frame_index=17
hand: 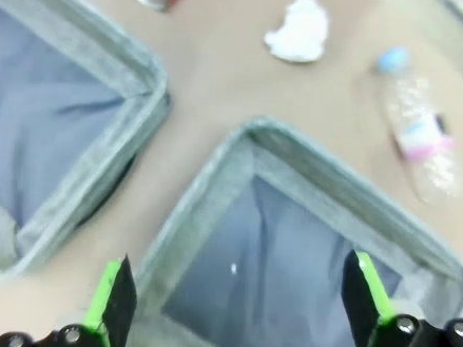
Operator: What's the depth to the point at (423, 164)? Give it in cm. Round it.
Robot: 37 cm.
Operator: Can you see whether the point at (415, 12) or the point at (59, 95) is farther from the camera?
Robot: The point at (415, 12).
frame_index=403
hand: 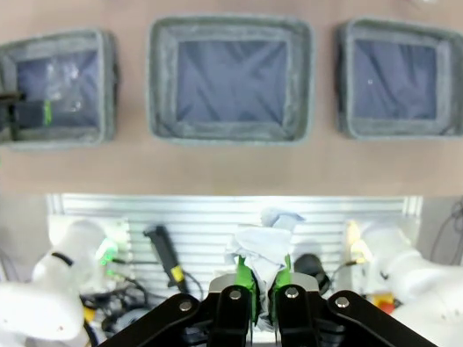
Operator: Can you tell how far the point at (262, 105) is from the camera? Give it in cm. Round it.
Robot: 61 cm.
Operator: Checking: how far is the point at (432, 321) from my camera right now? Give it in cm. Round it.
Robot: 43 cm.
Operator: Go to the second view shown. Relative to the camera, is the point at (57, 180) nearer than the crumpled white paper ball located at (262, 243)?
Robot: No.
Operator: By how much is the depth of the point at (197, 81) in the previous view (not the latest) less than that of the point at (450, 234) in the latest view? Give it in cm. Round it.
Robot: 127 cm.
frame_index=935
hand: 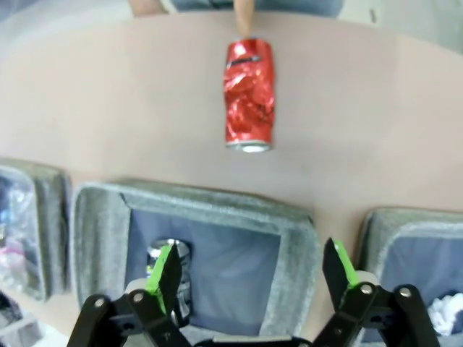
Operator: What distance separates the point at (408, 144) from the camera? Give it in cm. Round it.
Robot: 28 cm.
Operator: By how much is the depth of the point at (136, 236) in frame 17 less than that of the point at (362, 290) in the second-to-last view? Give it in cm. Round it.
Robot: 48 cm.
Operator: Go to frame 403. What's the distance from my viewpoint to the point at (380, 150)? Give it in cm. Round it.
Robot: 63 cm.
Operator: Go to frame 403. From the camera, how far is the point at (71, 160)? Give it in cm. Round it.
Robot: 64 cm.
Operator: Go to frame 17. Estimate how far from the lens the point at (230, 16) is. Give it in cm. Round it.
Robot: 38 cm.
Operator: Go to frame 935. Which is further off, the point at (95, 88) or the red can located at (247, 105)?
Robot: The point at (95, 88).
